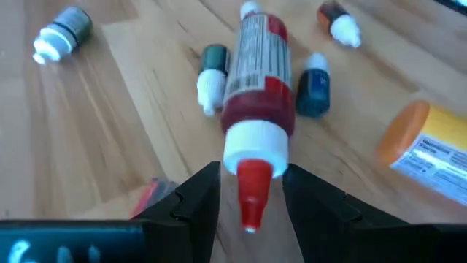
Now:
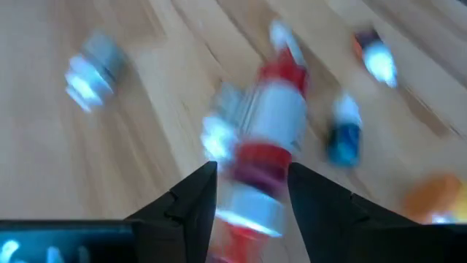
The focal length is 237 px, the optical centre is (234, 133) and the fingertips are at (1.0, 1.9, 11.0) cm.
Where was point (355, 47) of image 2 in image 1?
[322, 22]
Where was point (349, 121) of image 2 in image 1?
[320, 69]
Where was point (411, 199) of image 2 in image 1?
[383, 140]
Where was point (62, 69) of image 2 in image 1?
[31, 39]
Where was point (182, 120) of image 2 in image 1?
[150, 84]
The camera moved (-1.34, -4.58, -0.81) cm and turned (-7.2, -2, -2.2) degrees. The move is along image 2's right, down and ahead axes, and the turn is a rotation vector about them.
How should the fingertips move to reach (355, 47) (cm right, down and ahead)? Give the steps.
In image 1: (322, 22)
Lens distortion: small
Corrected for the turn = (322, 22) rotated by (7.2, 2, 2.2) degrees = (343, -15)
Disparity in y = -15 − 47 = -62 px
Pixels from centre = -15 − 133 = -148 px
Depth = (focal length × move down − pixels from centre × move ahead) / disparity = (237 × (-4.58) − (-148) × (-0.81)) / (-62) = (-1085.46 − 119.88) / (-62) = -1205.34 / (-62) = 19.4 cm
Right of the camera = (x − centre x) × depth / focal length = (355 − 234) × 19.4 / 237 = 9.9 cm
Down from the camera = (y − centre y) × depth / focal length = (47 − 133) × 19.4 / 237 = -7.0 cm
From the fingertips = (right, down, depth) − fingertips = (9.9, -7.0, 19.4) − (1.0, 1.9, 11.0) = (8.9, -8.9, 8.4) cm
Between the fingers? no
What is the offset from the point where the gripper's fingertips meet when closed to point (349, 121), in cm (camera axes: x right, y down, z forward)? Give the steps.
In image 1: (320, 69)
Lens distortion: small
Corrected for the turn = (320, 69) rotated by (7.2, 2, 2.2) degrees = (337, 38)
Disparity in y = 38 − 121 = -83 px
Pixels from centre = 38 − 133 = -95 px
Depth = (focal length × move down − pixels from centre × move ahead) / disparity = (237 × (-4.58) − (-95) × (-0.81)) / (-83) = (-1085.46 − 76.95) / (-83) = -1162.41 / (-83) = 14.0 cm
Right of the camera = (x − centre x) × depth / focal length = (349 − 234) × 14.0 / 237 = 6.8 cm
Down from the camera = (y − centre y) × depth / focal length = (121 − 133) × 14.0 / 237 = -0.7 cm
From the fingertips = (right, down, depth) − fingertips = (6.8, -0.7, 14.0) − (1.0, 1.9, 11.0) = (5.8, -2.6, 3.0) cm
Between the fingers? no
